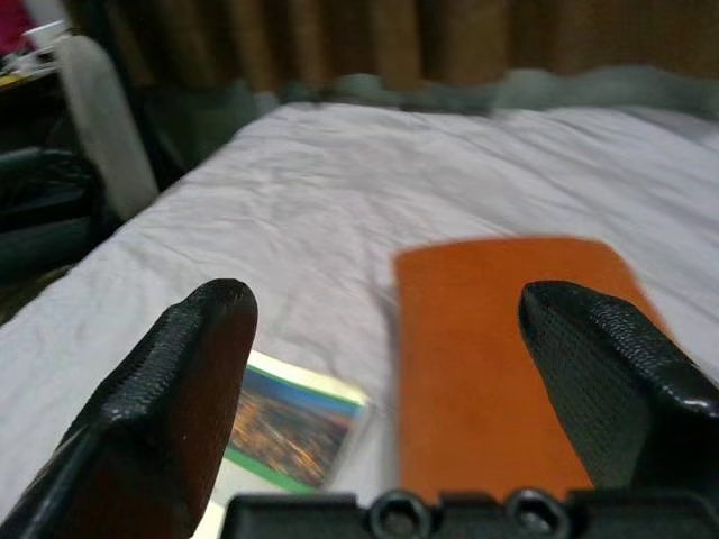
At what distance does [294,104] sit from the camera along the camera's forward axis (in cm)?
99.2

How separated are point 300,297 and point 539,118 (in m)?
0.602

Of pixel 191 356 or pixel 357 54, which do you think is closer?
pixel 191 356

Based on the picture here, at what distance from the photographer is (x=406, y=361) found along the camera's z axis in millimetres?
346

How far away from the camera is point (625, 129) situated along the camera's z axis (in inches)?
30.32

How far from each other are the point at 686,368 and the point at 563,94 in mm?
925

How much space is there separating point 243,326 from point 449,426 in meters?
0.231

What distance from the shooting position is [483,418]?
0.288 m

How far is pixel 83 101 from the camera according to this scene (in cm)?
70.5

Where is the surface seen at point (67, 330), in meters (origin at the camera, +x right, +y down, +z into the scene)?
(-0.356, 0.075, 0.547)

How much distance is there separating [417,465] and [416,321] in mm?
124

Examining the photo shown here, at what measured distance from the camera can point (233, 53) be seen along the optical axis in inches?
39.54

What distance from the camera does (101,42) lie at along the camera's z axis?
2.620ft

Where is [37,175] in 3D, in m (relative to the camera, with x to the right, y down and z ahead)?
(-0.573, -0.165, 0.796)

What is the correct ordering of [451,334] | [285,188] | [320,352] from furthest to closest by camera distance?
[285,188]
[320,352]
[451,334]

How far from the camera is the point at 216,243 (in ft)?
2.143

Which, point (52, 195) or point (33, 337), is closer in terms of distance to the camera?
point (33, 337)

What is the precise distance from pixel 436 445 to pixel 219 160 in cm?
75.2

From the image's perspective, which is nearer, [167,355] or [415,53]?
[167,355]

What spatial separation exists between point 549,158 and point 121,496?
2.575ft

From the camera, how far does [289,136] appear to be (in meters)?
0.916

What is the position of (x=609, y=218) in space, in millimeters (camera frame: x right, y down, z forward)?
(330, -67, 599)

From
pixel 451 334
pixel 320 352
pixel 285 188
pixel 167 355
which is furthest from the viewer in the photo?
pixel 285 188
